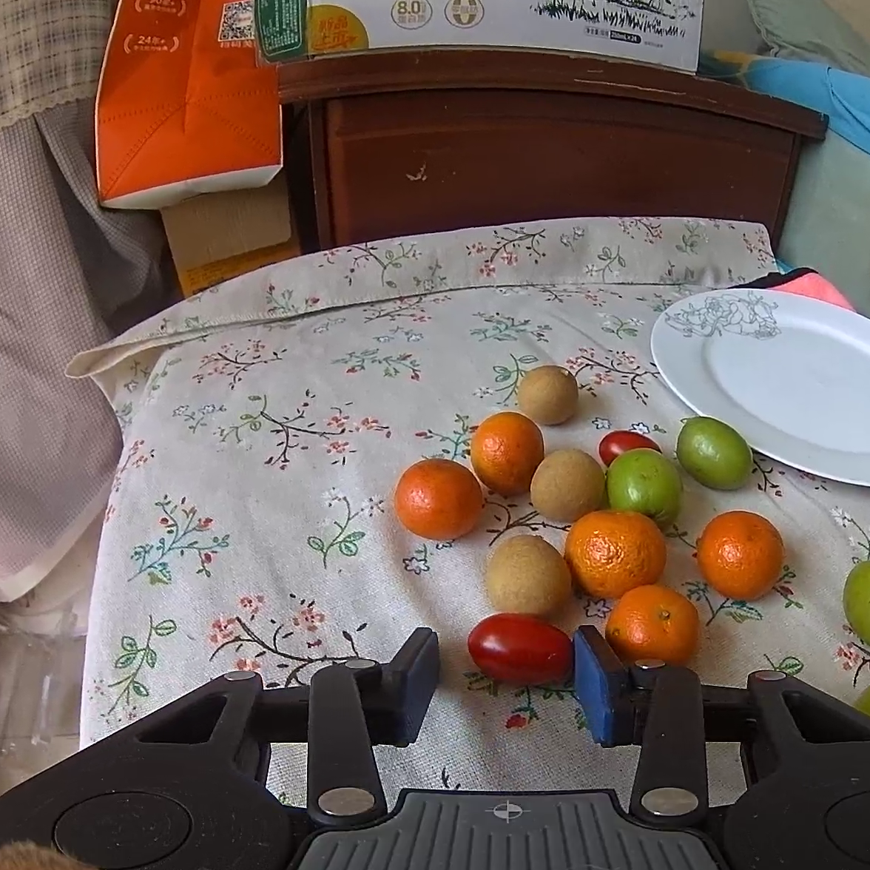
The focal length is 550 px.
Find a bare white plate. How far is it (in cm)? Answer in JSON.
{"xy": [813, 396], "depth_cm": 27.6}
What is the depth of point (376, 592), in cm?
18.5
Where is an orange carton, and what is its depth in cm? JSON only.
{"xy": [184, 107], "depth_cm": 30.6}
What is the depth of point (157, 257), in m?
0.412
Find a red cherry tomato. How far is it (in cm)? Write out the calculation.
Location: (521, 648)
Edges: (520, 614), (520, 686)
Size in the image = 686 - 614 = 72 px
True size ≈ 2.1 cm
Distance from the camera = focal length × true size / size in the image = 550 × 2.1 / 72 = 16.0 cm
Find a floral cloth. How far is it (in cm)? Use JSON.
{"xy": [272, 439], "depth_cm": 24.3}
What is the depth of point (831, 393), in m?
0.279
